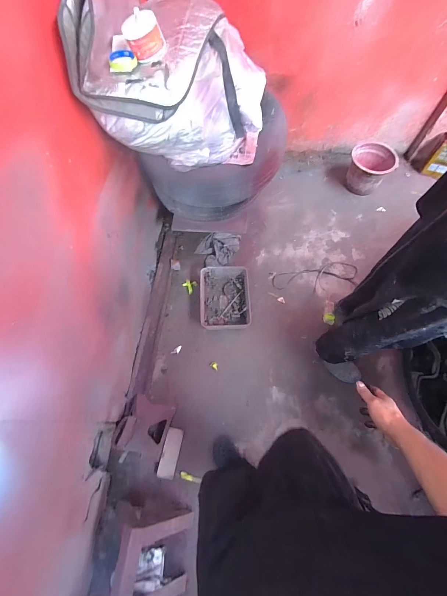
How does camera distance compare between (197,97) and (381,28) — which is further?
(381,28)

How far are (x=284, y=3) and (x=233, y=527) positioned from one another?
1.98 m

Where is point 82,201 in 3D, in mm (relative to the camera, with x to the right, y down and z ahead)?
(-463, -318, 900)

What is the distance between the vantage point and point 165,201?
4.318ft

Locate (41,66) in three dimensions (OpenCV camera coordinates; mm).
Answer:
(-453, -576, 683)

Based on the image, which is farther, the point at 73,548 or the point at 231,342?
the point at 231,342

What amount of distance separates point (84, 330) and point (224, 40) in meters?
1.06

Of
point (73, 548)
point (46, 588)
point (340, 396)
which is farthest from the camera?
point (340, 396)

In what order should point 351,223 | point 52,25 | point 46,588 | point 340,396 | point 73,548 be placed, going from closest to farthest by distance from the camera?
1. point 52,25
2. point 46,588
3. point 73,548
4. point 340,396
5. point 351,223

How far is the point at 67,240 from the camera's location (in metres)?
0.84

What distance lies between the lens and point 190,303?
5.085ft

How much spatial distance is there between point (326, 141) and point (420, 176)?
2.079ft

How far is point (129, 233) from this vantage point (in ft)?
4.29

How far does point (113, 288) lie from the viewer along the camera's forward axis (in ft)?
3.77

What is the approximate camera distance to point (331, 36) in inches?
54.50

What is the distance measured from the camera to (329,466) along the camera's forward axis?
0.62 m

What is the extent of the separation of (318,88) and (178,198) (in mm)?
1119

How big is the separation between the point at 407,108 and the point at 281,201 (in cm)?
90.1

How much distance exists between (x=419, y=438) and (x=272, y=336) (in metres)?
1.01

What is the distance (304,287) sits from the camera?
154.5cm

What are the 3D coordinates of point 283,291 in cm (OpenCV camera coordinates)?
(33.9, -3.6, 154.9)

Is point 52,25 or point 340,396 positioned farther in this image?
point 340,396

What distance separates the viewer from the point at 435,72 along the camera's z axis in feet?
4.70
